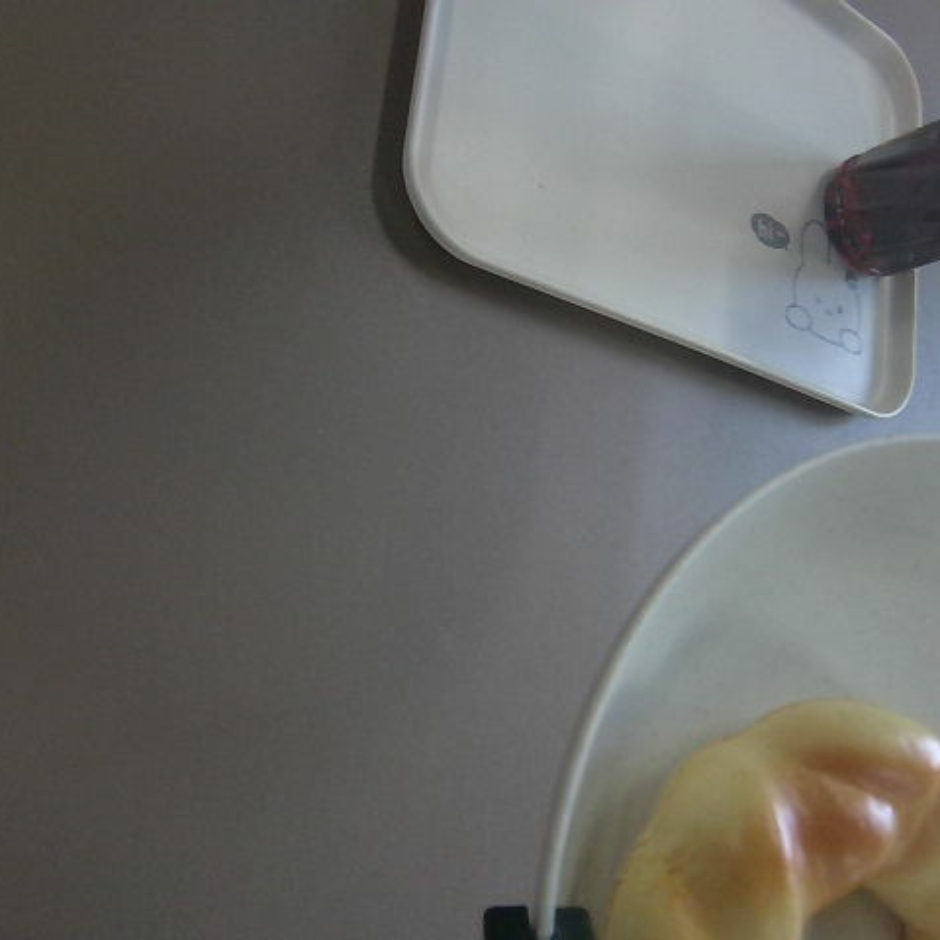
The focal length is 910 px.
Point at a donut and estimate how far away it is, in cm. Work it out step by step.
Pixel: (835, 798)
Edges: (834, 700), (834, 901)
Apparent span = 901 - 700 = 201 px
Real span ≈ 4.0 cm
Distance = focal length * real span / apparent span = 910 * 4.0 / 201 = 18.1 cm
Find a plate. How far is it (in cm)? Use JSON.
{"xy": [909, 576], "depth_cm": 21.7}
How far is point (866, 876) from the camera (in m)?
0.182
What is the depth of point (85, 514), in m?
0.270
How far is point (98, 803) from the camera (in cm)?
26.4
